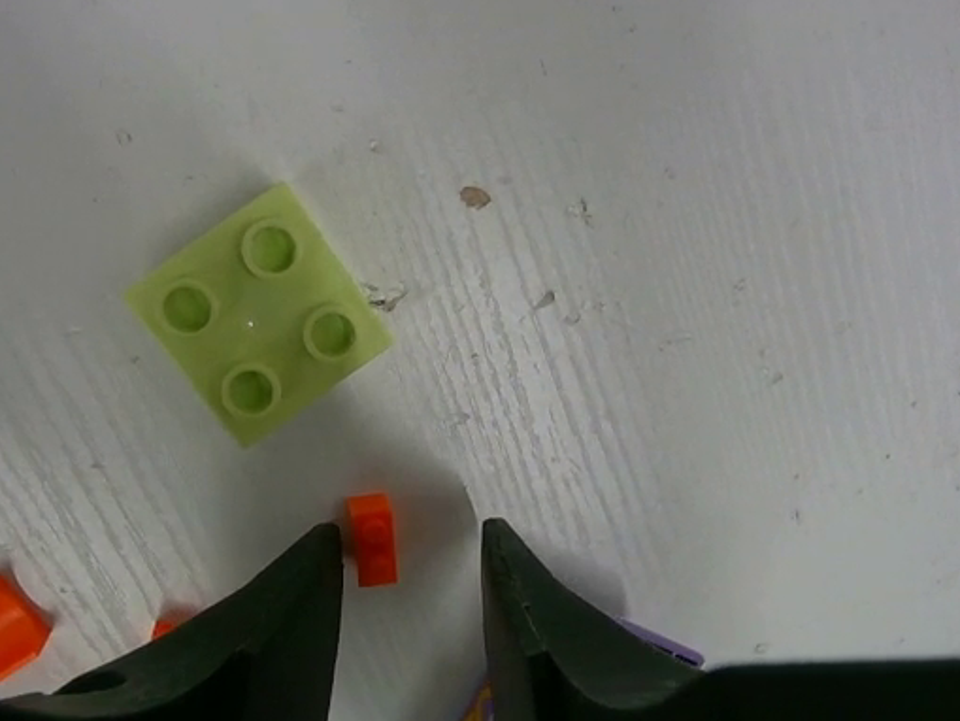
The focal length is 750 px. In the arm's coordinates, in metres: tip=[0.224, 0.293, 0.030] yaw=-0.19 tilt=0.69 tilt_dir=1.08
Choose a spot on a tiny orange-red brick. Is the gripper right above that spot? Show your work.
Tiny orange-red brick: pixel (372, 540)
Going straight down, the gripper lands at: (406, 528)
Offset right in the picture ≈ -0.008 m
Offset up in the picture ≈ -0.001 m
Picture right, in the arm's axes = (cos(yaw), sin(yaw)) = (cos(-0.19), sin(-0.19)) = (0.982, -0.189)
Picture up, in the arm's axes = (-sin(yaw), cos(yaw)) = (0.189, 0.982)
Move = offset right * picture right + offset up * picture up = -0.008 * (0.982, -0.189) + (-0.001) * (0.189, 0.982) = (-0.008, 0.001) m
New position = tip + move = (0.224, 0.293) + (-0.008, 0.001) = (0.216, 0.294) m
Distance to move = sqrt((-0.008)^2 + 0.001^2) = 0.008 m
Lined up (within 0.02 m)? 0.008 < 0.02, so yes
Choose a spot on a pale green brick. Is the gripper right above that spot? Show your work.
Pale green brick: pixel (259, 312)
Going straight down, the gripper lands at: (406, 528)
Offset right in the picture ≈ -0.027 m
Offset up in the picture ≈ 0.046 m
Picture right, in the arm's axes = (cos(yaw), sin(yaw)) = (cos(-0.19), sin(-0.19)) = (0.982, -0.189)
Picture up, in the arm's axes = (-sin(yaw), cos(yaw)) = (0.189, 0.982)
Move = offset right * picture right + offset up * picture up = -0.027 * (0.982, -0.189) + 0.046 * (0.189, 0.982) = (-0.018, 0.050) m
New position = tip + move = (0.224, 0.293) + (-0.018, 0.050) = (0.206, 0.343) m
Distance to move = sqrt((-0.018)^2 + 0.050^2) = 0.053 m
Lined up (within 0.02 m)? 0.053 >= 0.02, so no
